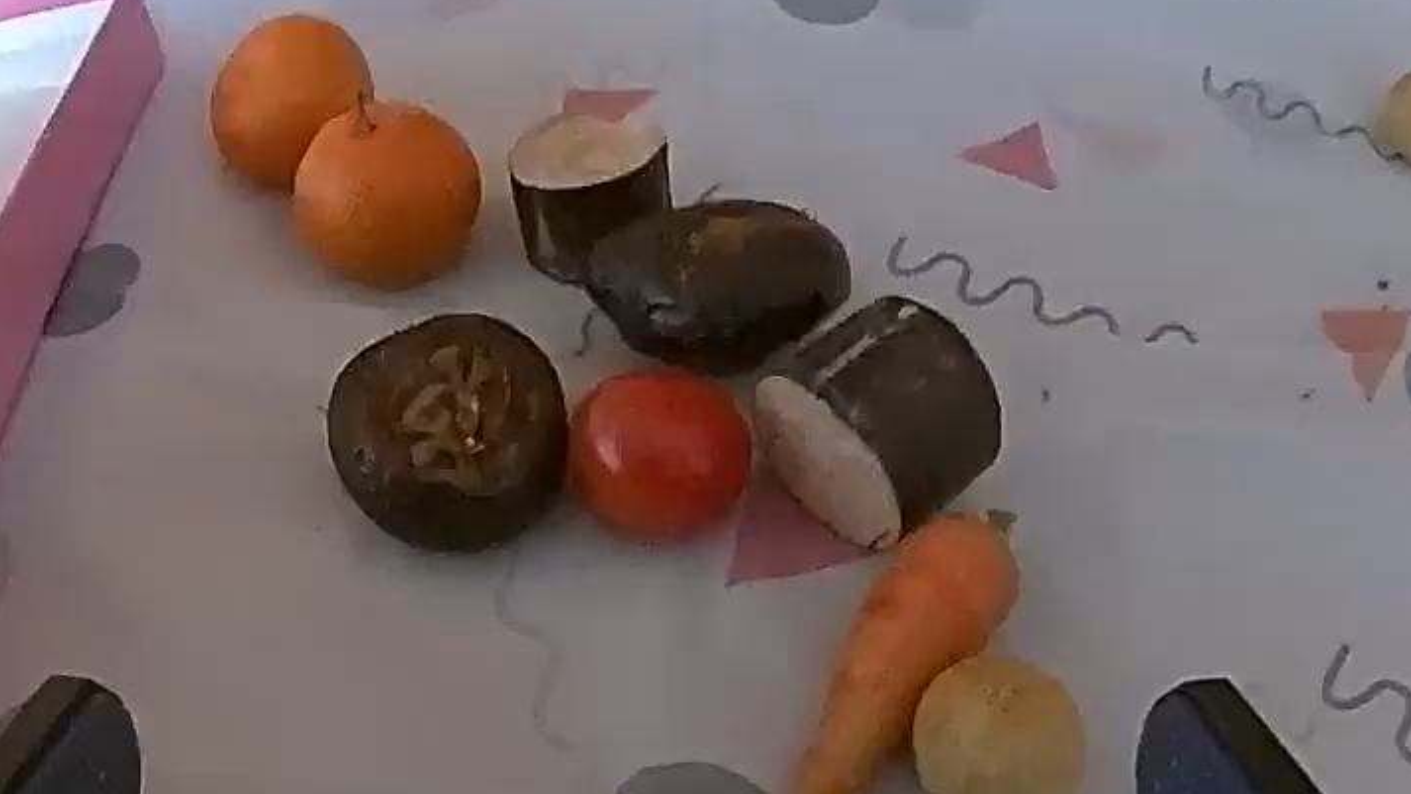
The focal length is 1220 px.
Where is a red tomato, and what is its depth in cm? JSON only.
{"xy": [658, 452], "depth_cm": 19.8}
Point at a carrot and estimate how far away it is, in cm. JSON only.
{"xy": [911, 660], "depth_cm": 17.2}
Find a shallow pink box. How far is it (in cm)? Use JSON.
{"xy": [30, 270], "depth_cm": 24.1}
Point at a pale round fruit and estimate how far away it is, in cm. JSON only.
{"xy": [1000, 749], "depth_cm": 15.3}
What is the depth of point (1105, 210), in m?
0.266
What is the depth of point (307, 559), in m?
0.205
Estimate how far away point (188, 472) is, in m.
0.220
